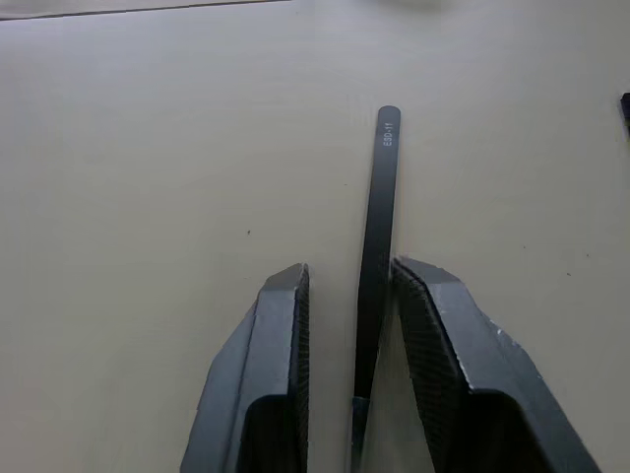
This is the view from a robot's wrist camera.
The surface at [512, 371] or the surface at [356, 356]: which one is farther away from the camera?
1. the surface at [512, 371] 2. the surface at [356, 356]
2
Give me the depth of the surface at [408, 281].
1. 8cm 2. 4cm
1
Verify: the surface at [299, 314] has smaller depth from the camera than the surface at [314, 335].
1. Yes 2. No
1
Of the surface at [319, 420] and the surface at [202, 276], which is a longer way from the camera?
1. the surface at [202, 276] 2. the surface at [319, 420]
1
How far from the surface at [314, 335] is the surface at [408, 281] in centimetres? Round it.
3cm
